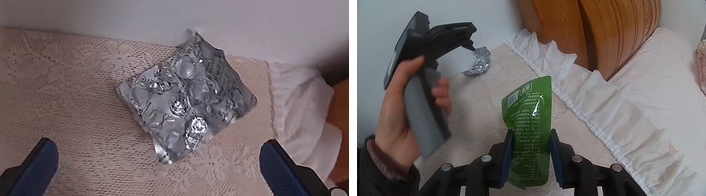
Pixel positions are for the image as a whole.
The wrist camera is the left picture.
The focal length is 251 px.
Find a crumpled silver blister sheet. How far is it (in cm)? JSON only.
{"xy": [187, 96], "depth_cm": 19.0}
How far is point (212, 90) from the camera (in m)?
0.18
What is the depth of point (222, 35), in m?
0.20
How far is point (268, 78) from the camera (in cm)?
22.6
